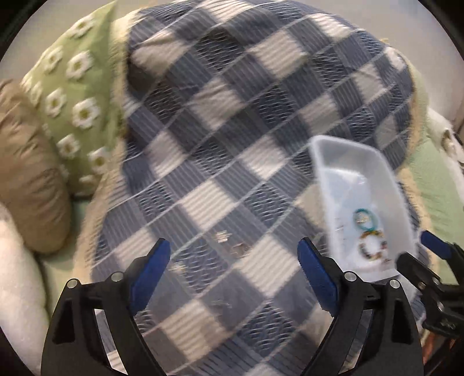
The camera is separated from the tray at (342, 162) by 35 cm.
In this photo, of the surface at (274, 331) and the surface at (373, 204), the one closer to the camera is the surface at (274, 331).
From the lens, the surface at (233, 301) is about 22 cm away.
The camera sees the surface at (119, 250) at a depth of 25 cm.
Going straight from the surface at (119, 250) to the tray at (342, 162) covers 49 cm.
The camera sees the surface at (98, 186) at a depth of 25 cm.
